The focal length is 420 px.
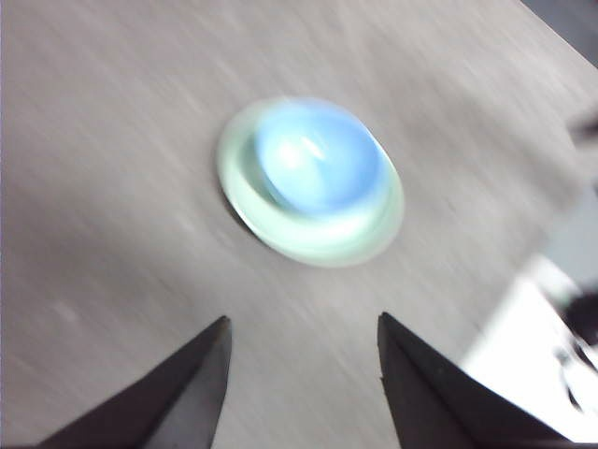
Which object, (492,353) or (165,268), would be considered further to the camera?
(492,353)

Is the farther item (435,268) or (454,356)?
(435,268)

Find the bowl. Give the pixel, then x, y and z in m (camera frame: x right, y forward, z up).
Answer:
(318,162), at (0.014, 0.493, 0.073)

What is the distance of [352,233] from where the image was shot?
0.470 metres

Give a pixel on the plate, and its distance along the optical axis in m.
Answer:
[318,235], 0.453 m

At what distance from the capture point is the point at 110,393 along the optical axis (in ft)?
1.079

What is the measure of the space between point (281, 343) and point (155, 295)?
12.1cm

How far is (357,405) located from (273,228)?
0.186 metres

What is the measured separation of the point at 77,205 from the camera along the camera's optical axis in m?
0.388

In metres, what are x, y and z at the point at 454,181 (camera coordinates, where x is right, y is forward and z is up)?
(0.194, 0.556, 0.058)

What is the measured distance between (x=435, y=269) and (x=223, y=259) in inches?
9.43

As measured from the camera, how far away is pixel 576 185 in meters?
0.630

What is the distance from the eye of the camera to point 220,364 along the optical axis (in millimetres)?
109

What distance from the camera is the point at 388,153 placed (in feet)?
1.777

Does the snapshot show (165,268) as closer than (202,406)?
No

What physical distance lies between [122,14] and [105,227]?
28.0 centimetres

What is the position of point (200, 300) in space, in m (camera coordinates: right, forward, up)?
(-0.095, 0.384, -0.068)

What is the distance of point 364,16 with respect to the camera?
65.1 centimetres

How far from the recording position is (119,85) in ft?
1.508
